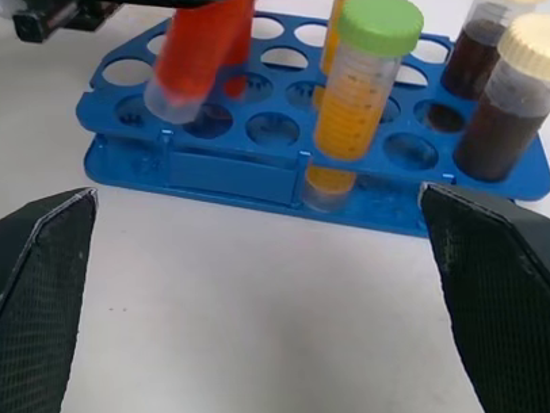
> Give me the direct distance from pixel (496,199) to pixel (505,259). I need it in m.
0.015 m
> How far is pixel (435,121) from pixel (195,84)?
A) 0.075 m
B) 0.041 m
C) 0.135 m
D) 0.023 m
C
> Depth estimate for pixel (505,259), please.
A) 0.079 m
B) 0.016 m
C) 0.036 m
A
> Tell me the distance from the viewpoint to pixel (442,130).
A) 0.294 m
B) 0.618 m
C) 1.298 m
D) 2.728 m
A
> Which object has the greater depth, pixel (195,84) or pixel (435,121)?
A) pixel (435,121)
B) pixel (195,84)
A
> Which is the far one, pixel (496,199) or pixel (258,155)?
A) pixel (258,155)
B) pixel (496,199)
A
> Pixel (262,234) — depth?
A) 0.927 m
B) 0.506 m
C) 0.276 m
C
